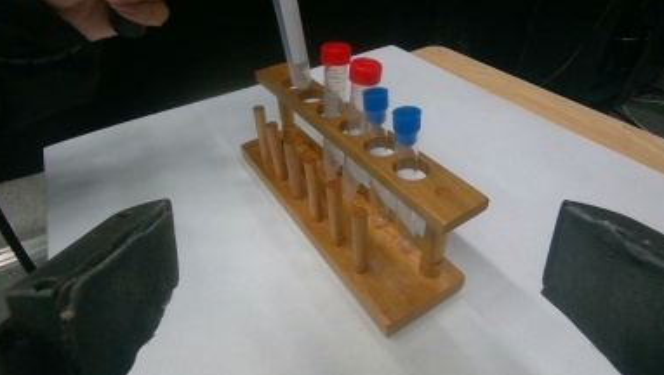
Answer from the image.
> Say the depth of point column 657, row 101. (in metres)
1.618 m
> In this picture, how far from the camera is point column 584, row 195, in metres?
0.333 m
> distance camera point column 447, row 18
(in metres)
1.495 m
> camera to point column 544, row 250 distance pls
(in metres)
0.289 m
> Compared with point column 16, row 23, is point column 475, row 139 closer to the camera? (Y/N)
N
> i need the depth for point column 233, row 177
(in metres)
0.372 m
